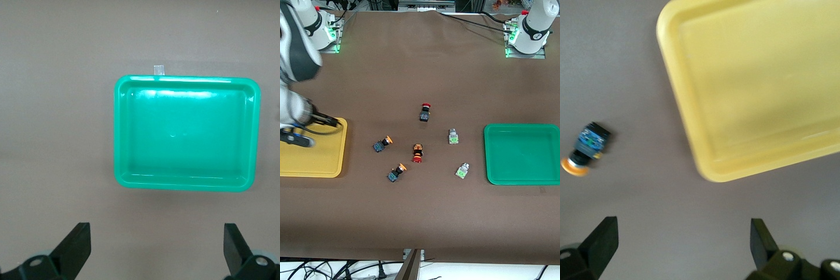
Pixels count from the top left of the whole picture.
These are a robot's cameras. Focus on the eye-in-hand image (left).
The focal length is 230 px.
EE-frame delta to the green tray at pixel (x=185, y=140) (cm):
right by 4.1, up by 3.3 and forward by 39.2
